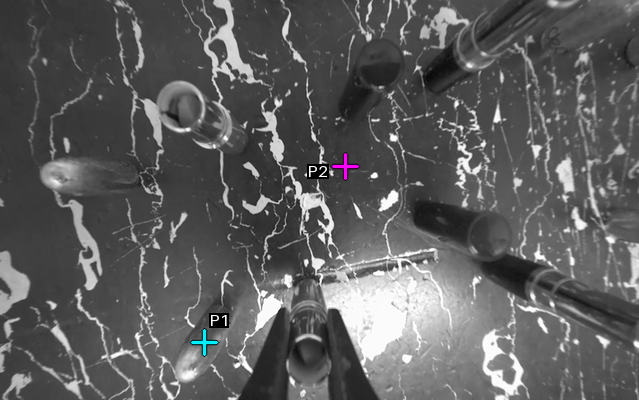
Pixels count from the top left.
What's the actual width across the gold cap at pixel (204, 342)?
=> Best guess: 18 mm.
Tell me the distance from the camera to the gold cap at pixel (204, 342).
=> 113 mm or so.
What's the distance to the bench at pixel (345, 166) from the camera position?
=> I'd estimate 135 mm.
